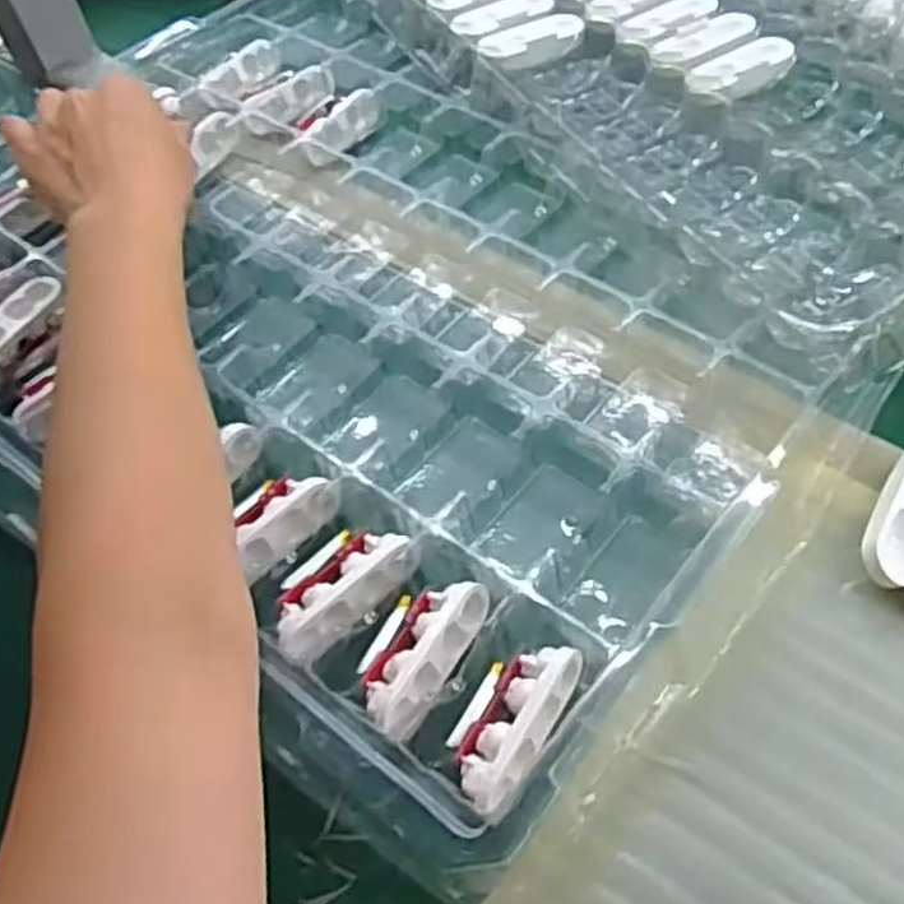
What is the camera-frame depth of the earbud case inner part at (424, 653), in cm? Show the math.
Opposite edges: (477, 582), (382, 735)
Actual span across the view ~ 6.5 cm
Span in pixels = sqrt((477 - 382)**2 + (735 - 582)**2) = 180 px
Focal length ~ 910 px
Depth = focal length * actual span / span in pixels = 910 * 6.5 / 180 = 32.9 cm
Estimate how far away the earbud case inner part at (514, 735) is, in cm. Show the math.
Opposite edges: (571, 647), (476, 817)
Actual span across the view ~ 6.8 cm
Span in pixels = sqrt((571 - 476)**2 + (817 - 647)**2) = 195 px
Depth = focal length * actual span / span in pixels = 910 * 6.8 / 195 = 31.7 cm
